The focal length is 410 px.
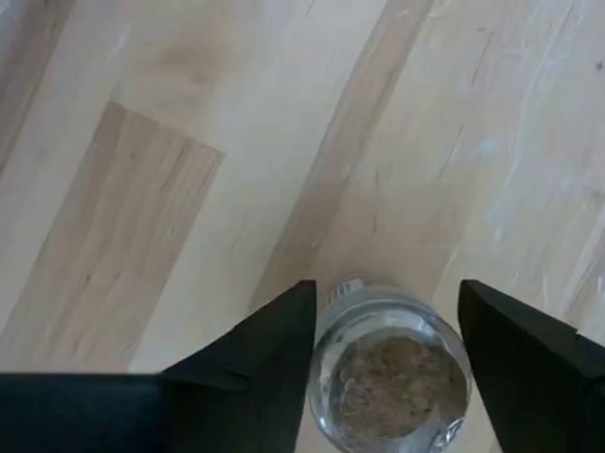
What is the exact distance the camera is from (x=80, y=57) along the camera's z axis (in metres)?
0.141

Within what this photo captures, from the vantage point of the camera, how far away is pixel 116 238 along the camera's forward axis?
0.142m

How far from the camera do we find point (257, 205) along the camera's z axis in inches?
5.53

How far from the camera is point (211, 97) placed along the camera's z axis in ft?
0.461

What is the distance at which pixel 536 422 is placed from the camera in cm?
6.3

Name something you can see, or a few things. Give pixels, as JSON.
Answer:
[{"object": "small clear jar", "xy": [391, 385]}]

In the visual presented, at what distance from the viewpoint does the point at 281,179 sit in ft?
0.460

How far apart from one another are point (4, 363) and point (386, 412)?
0.423 ft

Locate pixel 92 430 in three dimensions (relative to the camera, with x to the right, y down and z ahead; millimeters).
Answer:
(-19, 19, 38)

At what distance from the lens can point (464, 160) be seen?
0.139 m

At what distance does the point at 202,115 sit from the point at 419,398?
0.110 metres

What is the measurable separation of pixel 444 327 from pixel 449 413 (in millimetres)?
19

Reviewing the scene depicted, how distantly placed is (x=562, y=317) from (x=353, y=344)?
0.096m

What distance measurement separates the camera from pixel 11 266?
142 millimetres

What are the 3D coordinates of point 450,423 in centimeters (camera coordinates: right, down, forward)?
(3.4, 4.5, 8.9)
